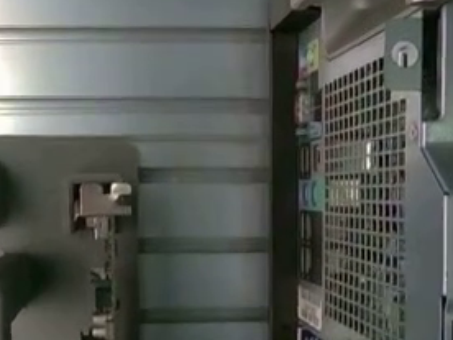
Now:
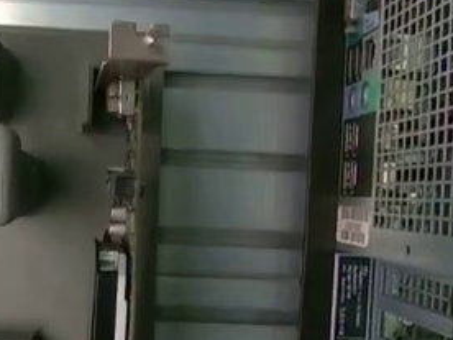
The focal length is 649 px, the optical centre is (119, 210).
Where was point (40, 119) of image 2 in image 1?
[29, 219]
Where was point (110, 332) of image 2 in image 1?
out of view
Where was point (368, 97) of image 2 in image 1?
[316, 196]
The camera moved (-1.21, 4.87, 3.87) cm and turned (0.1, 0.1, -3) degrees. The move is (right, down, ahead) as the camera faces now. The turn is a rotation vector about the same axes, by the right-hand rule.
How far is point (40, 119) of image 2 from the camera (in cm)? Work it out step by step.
Match in image 1: (29, 219)
Lens distortion: small
Without the rotation = (29, 219) rotated by (-0.1, -0.1, 3) degrees = (27, 215)
Shift in y = 215 - 119 = 96 px
Pixels from centre = 215 - 210 = 5 px
Depth = (focal length * move down - pixels from centre * move ahead) / shift = (649 * 4.87 - 5 * 3.87) / 96 = (3160.63 - 19.35) / 96 = 3141.28 / 96 = 32.7 cm
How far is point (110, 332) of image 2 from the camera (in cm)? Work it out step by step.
Match in image 1: out of view, so can't triangulate
Depth by eye: about 24.9 cm
